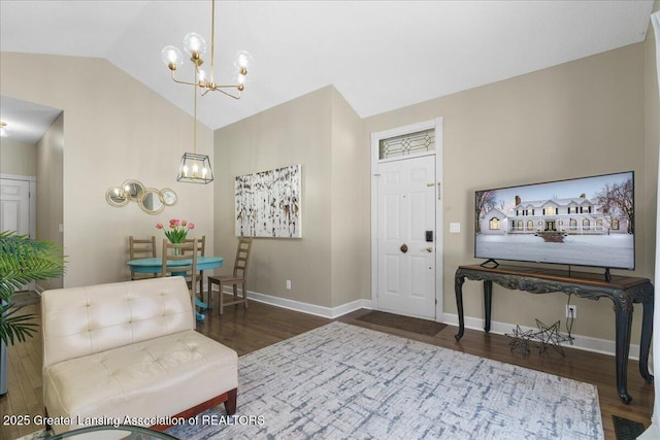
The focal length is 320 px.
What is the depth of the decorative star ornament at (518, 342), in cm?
316.9
